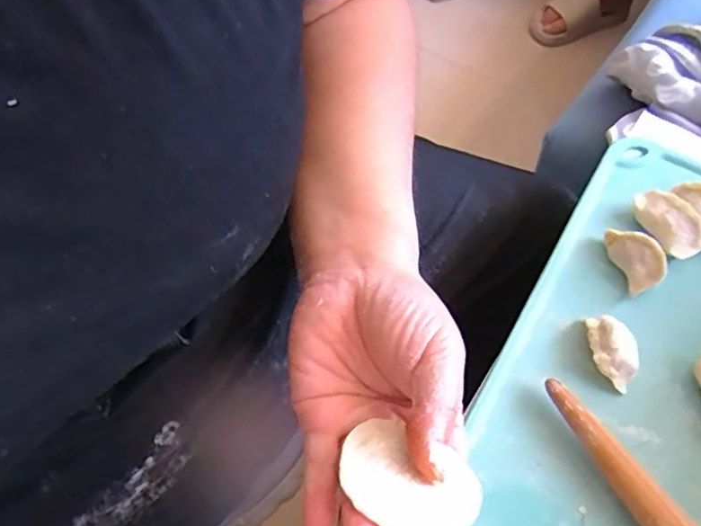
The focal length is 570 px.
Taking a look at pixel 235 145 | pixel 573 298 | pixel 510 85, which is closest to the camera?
pixel 235 145

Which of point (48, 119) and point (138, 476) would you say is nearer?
point (48, 119)

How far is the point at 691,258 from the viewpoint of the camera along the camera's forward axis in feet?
1.327

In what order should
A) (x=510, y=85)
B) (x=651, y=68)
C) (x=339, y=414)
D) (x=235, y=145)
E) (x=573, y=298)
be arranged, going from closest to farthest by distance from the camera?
(x=235, y=145) < (x=339, y=414) < (x=573, y=298) < (x=651, y=68) < (x=510, y=85)

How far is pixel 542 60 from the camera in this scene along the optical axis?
4.769 ft

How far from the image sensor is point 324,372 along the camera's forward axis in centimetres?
24.7

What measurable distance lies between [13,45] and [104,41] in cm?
2.4

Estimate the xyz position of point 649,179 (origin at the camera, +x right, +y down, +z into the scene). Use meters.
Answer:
(0.235, -0.066, 0.448)

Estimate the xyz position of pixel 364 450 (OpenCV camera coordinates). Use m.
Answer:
(0.005, 0.073, 0.217)

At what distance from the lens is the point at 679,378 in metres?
0.364

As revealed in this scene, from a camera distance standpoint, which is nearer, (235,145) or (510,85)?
(235,145)

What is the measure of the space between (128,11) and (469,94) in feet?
5.556

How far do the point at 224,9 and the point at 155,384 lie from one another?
0.176m

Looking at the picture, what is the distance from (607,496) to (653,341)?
0.379 ft

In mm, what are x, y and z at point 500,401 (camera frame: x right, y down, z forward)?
(94, 87, 352)

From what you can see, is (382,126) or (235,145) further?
(382,126)

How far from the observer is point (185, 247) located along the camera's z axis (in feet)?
0.671

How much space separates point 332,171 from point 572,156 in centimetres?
53.9

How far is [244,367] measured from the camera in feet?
1.012

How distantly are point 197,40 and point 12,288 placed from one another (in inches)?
3.84

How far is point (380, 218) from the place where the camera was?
0.890 ft

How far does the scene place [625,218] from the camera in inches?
16.68

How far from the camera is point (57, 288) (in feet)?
0.596
